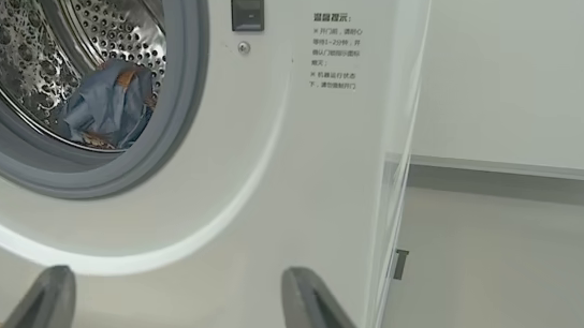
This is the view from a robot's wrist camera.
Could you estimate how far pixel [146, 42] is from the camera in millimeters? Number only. 810
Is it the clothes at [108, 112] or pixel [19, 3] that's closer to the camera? clothes at [108, 112]
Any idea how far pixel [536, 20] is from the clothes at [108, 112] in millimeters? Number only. 800
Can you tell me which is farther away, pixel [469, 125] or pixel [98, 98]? pixel [469, 125]
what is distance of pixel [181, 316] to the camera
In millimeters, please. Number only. 500
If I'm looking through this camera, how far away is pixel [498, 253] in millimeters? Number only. 1041
